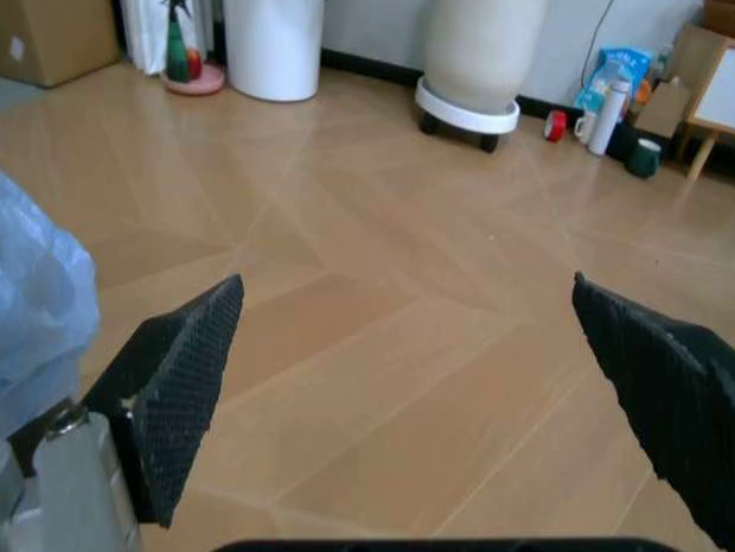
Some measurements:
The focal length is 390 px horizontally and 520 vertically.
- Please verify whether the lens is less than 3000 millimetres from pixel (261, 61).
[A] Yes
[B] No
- A
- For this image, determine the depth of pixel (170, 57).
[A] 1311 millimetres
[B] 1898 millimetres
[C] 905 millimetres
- A
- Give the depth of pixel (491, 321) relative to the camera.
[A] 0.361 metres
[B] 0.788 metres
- B
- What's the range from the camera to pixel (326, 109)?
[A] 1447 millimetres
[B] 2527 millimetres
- A
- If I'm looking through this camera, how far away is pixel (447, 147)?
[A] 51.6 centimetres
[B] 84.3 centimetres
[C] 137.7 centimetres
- C
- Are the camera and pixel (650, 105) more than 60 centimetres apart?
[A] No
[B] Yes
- B
